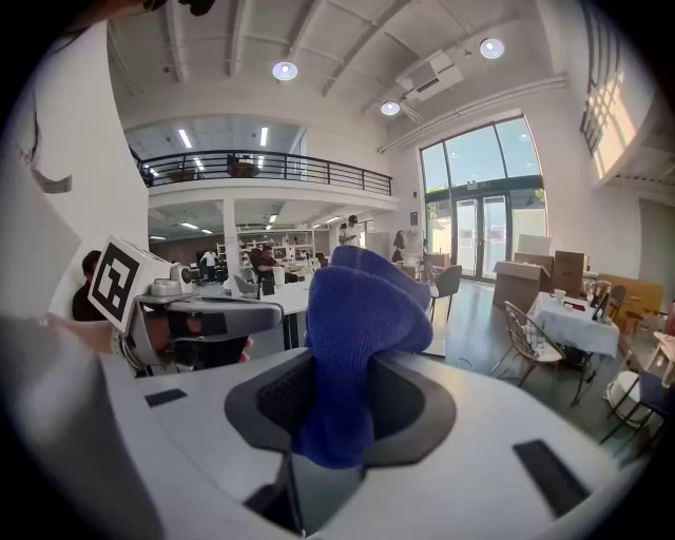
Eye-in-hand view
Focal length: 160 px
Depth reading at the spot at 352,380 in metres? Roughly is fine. about 0.1 m
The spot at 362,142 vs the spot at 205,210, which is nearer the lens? the spot at 205,210
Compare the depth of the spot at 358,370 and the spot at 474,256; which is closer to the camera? the spot at 358,370
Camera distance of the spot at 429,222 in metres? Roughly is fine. about 4.8 m
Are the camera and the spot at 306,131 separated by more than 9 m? no
